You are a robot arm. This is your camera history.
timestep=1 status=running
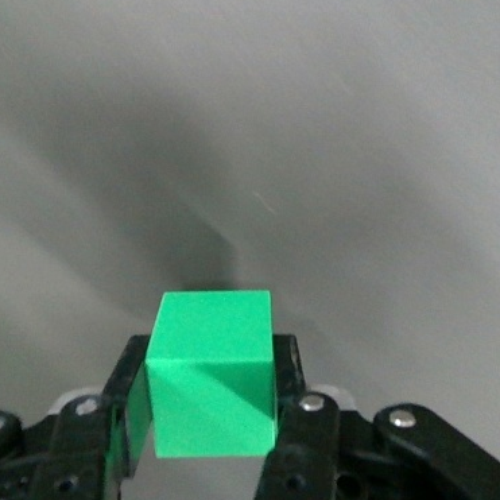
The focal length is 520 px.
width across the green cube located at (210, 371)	3.4 cm.
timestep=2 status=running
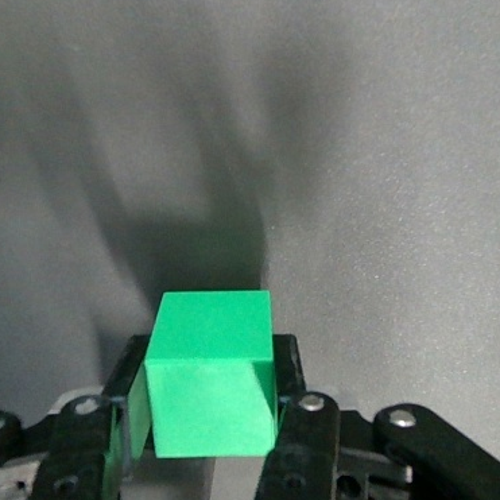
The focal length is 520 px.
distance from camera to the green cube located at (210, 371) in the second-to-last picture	14.1 cm.
